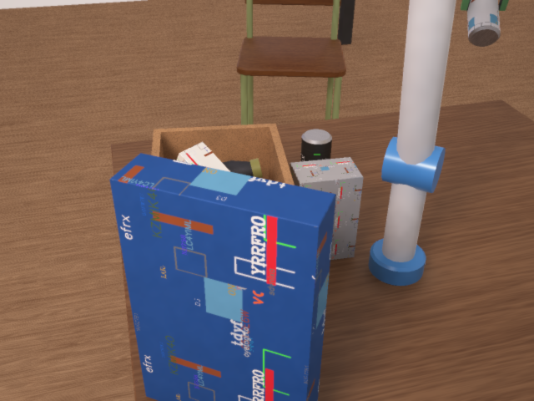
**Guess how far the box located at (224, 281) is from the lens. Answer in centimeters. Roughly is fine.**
55cm

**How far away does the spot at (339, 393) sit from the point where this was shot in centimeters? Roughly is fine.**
71cm

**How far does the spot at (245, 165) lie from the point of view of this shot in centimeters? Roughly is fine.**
84cm

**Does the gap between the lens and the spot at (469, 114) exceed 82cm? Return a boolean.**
true

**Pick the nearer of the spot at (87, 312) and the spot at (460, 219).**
the spot at (460, 219)

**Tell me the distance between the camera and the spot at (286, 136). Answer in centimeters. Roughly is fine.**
128cm

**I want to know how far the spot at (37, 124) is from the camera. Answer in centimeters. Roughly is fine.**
287cm

